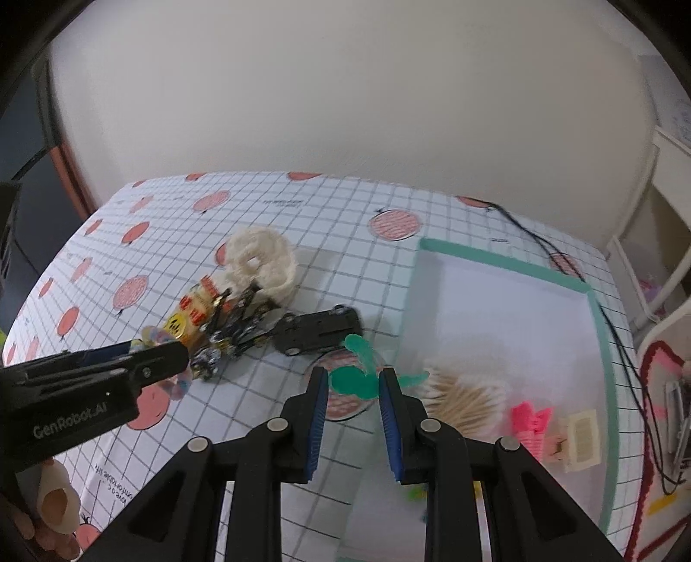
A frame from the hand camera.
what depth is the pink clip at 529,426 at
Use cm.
14.8 cm.
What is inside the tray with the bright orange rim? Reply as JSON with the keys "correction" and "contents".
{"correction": "The tray's rim is teal, not orange.", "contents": ["cotton swabs", "a pink clip-like item", "a small cream-colored item"]}
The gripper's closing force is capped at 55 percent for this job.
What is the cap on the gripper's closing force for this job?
The gripper's closing force is capped at 55 percent.
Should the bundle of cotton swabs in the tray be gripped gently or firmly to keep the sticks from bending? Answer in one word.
Gently
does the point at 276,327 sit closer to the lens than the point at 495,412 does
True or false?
False.
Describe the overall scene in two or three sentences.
A black two-jaw gripper reaches over a table covered with a white grid-patterned cloth printed with red and pink fruit. A white tray with a teal rim holds several small items on the right, while a fluffy cream scrunchie, a black toy car and a cluster of other small things lie to the left. Behind the table is a plain pale wall, and a black cable runs along the right side.
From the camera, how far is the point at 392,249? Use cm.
30.1 cm.
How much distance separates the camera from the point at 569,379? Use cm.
18.6 cm.
